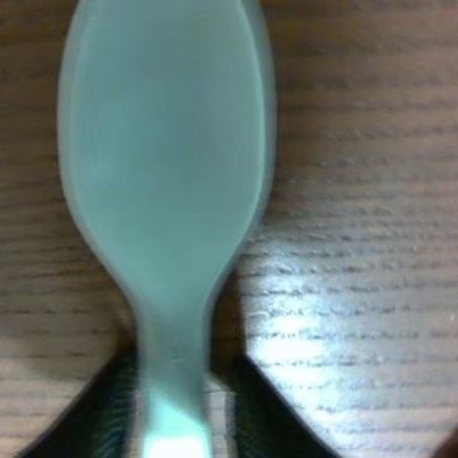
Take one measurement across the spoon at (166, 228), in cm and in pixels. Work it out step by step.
Physical size ≈ 3.2 cm
Endpoints: (79, 228), (251, 228)
Apparent size = 251 - 79 = 172 px
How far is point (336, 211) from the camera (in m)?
0.080
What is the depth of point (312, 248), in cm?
8.3
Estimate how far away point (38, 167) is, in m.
0.076
